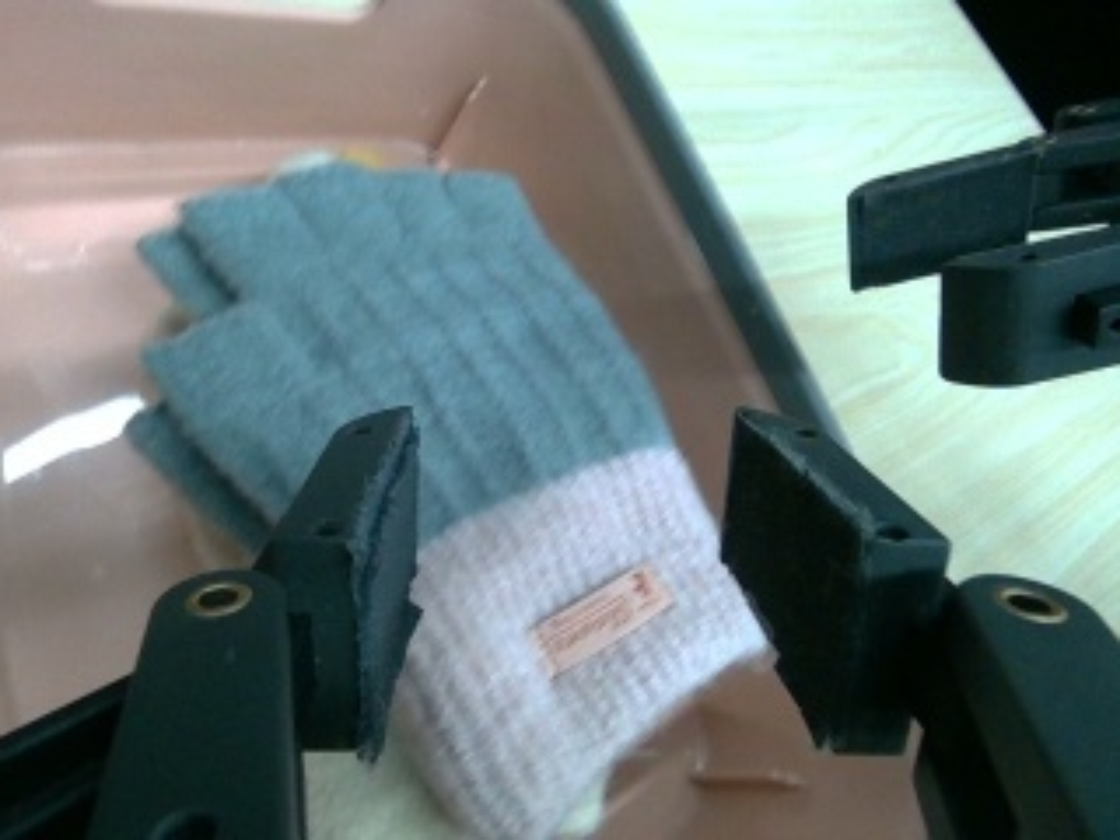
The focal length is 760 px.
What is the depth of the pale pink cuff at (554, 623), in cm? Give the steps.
Physical size ≈ 5.3 cm
Edges: (495, 505), (621, 755)
Size in pixels = √((621 − 495)² + (755 − 505)²) = 280 px
Depth = focal length × physical size / size in pixels = 760 × 5.3 / 280 = 14.4 cm
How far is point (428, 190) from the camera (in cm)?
20.5
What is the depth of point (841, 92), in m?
0.456
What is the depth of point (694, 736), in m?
0.241
